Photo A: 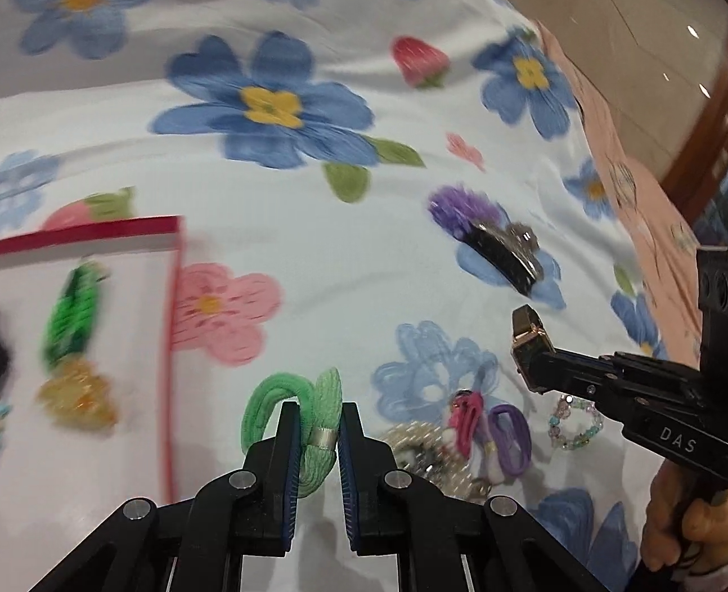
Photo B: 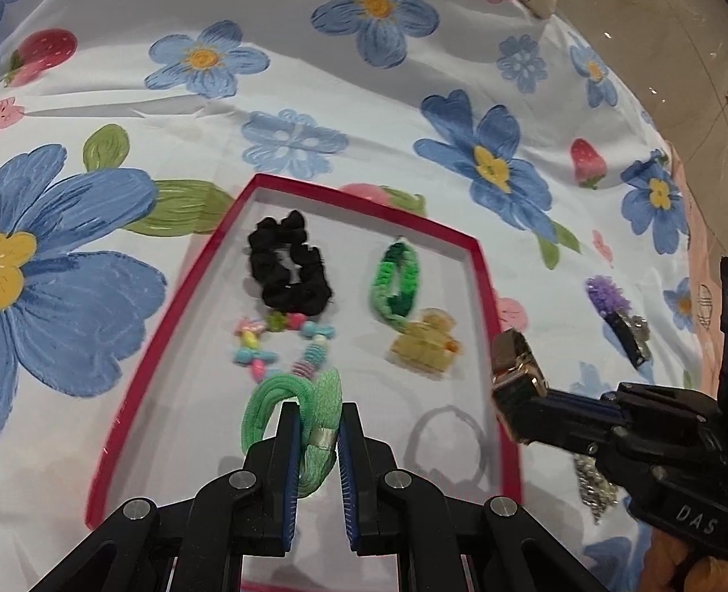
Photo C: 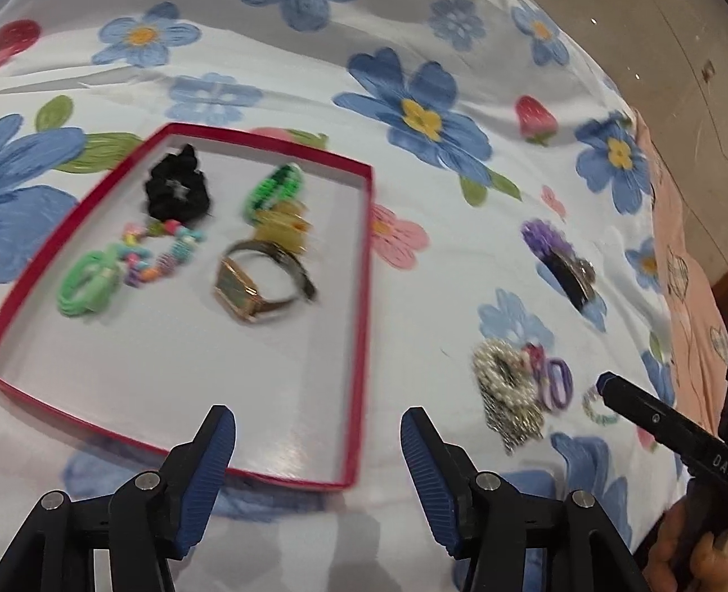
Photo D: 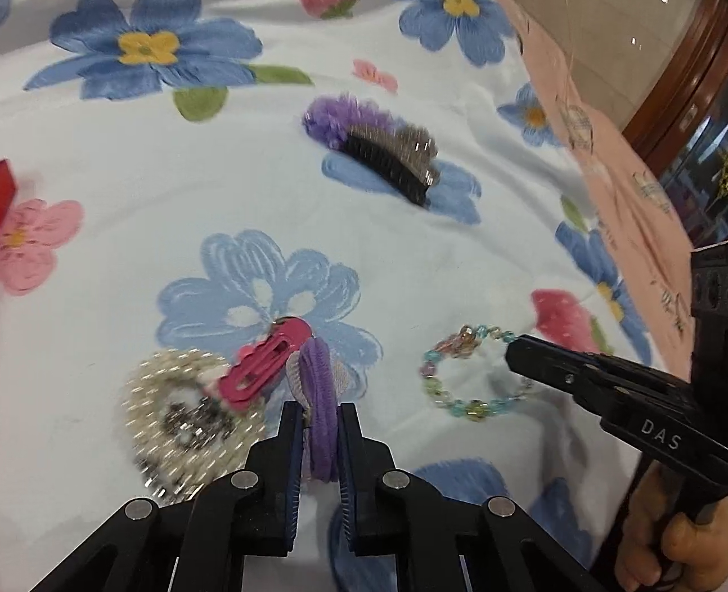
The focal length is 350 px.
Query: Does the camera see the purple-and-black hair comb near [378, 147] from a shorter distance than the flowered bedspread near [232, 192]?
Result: no
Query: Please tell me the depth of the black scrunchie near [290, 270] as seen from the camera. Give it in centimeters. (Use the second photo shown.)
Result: It's about 23.6cm away.
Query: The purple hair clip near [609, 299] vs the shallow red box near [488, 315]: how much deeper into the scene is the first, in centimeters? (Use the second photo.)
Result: Around 14.7cm deeper.
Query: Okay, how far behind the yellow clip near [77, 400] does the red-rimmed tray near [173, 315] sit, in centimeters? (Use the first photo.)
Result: The red-rimmed tray near [173, 315] is farther by 6.8cm.
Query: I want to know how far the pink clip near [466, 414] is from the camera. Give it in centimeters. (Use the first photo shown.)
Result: About 20.1cm.
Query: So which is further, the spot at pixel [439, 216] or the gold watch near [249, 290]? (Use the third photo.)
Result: The farther one is the spot at pixel [439, 216].
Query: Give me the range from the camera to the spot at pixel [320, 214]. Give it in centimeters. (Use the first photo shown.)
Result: The depth is 28.9cm.
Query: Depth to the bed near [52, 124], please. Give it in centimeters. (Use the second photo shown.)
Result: Around 21.6cm.
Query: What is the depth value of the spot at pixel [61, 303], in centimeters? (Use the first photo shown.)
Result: That's 16.1cm.
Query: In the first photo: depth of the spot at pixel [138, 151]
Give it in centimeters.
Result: Around 25.9cm.
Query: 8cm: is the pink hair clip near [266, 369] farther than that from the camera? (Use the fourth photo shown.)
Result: yes
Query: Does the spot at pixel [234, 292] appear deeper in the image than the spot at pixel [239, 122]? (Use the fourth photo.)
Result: no
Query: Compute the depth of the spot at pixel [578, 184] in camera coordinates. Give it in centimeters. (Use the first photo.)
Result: Approximately 55.2cm.
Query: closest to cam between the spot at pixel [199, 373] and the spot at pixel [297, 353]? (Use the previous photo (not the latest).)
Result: The spot at pixel [199, 373] is nearer.
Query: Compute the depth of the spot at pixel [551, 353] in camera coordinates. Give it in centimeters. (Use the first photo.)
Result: I'd say 17.3cm.
